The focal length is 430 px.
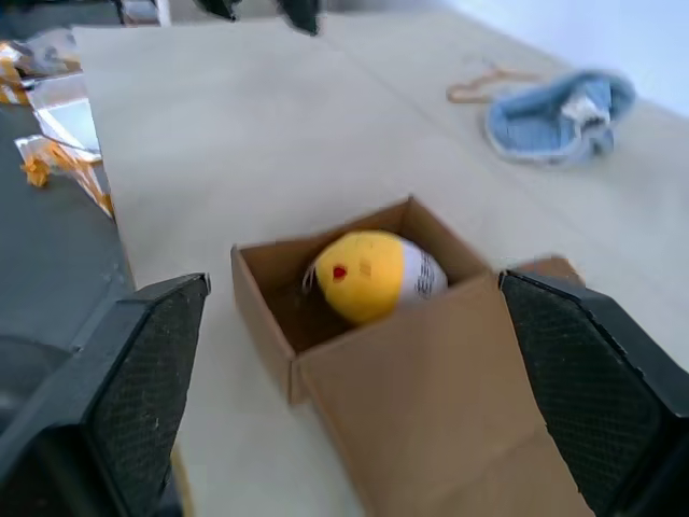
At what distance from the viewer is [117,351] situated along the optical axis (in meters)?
0.062

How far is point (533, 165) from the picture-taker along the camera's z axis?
497 millimetres

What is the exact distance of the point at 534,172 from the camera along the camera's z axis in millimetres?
489

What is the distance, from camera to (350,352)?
20.3cm

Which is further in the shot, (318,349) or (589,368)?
(318,349)

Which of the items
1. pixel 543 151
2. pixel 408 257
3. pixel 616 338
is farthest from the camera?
pixel 543 151

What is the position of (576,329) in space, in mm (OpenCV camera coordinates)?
(41, 12, 72)

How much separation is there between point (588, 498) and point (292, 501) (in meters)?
0.182

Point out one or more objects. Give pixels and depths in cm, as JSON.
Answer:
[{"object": "blue cloth", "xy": [560, 112], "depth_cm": 50.4}]

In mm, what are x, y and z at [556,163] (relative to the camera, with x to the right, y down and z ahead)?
(253, -110, 485)

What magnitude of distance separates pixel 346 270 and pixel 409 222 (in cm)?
8.3

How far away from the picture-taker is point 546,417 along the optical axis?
8.5cm

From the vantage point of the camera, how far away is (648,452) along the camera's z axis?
5.8 cm

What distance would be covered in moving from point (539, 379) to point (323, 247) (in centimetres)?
21.1

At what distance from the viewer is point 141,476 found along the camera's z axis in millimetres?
66

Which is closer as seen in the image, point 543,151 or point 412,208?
point 412,208

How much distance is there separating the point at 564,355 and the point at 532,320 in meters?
0.014

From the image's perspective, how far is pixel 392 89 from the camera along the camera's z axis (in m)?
0.623
